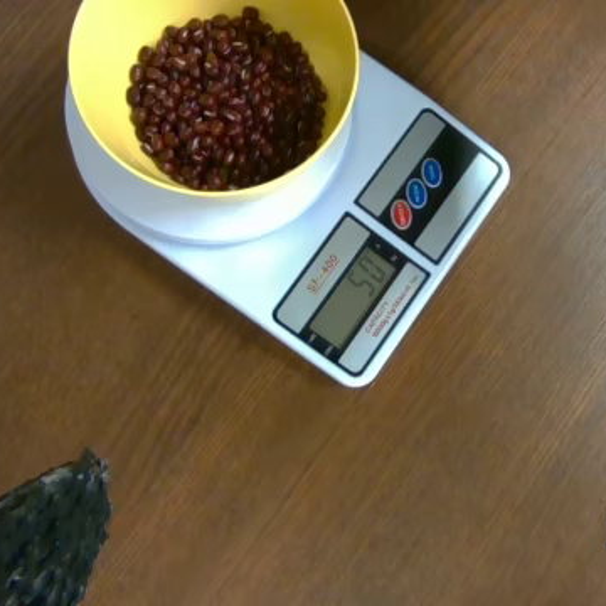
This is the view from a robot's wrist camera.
Q: Please find the distance between the bowl near (120, 26) and the gripper's fingertips.
(1) 12.9 cm (2) 24.3 cm
A: (2)
Q: From the jaws, how far left or right is the scale near (337, 263)?
A: Left 1.6 cm.
Q: I need the approach-axis distance from the fingertips to the scale near (337, 263).
(1) 45.8 cm (2) 12.5 cm (3) 19.3 cm (4) 29.8 cm
A: (3)
